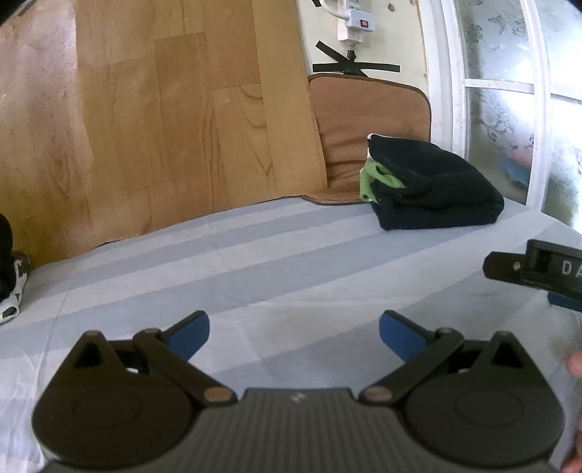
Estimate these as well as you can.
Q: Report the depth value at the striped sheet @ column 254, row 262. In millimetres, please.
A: 289 millimetres
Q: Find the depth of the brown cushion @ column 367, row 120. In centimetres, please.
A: 50.4 centimetres
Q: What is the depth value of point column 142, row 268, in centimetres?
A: 29.9 centimetres
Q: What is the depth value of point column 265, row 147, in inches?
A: 18.1 inches
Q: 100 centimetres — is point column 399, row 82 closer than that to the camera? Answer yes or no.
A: yes
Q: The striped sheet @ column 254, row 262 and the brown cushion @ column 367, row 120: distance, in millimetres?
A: 399 millimetres
